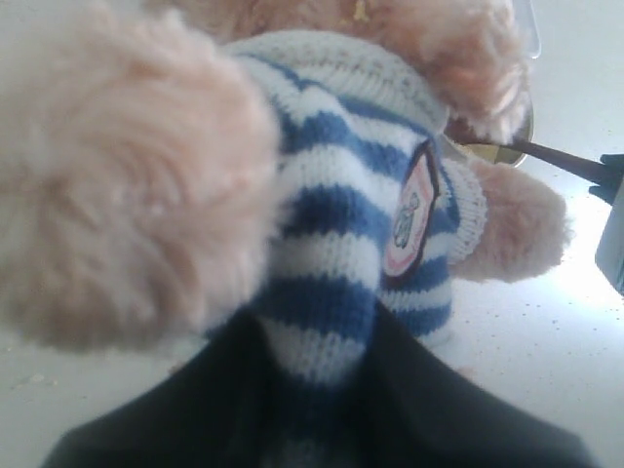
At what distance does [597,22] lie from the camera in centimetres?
69.0

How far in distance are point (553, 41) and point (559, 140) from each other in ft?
0.48

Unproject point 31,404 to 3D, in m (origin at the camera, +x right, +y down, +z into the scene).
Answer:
(-0.117, 0.081, 0.204)

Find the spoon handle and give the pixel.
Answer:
(562,159)

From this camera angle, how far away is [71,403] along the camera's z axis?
213 mm

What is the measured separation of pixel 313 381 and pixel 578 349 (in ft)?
1.49

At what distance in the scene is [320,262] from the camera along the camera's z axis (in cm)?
8.1

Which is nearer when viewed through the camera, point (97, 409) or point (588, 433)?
point (97, 409)

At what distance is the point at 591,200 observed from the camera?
0.54 metres

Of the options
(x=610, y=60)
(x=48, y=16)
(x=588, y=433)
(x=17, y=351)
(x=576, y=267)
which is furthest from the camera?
(x=610, y=60)

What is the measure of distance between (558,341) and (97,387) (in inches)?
15.07

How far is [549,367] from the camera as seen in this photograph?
41.5 centimetres

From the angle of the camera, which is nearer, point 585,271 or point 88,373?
point 88,373

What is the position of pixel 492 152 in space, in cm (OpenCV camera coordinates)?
(13.9, -4.6, 36.8)

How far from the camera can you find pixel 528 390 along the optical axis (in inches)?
15.48

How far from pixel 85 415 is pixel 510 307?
1.082 ft

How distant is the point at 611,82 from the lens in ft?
2.17

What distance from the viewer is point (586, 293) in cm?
47.8
